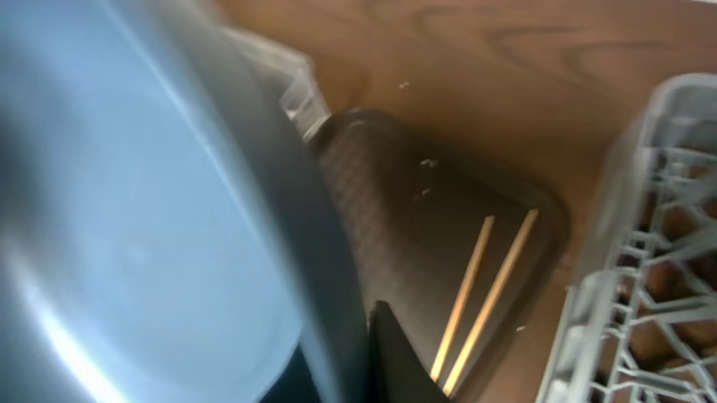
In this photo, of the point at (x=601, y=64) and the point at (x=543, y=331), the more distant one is the point at (x=601, y=64).
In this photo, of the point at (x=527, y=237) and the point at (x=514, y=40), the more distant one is the point at (x=514, y=40).
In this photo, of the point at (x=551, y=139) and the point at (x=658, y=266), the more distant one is the point at (x=551, y=139).
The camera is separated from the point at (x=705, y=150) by 314 mm.
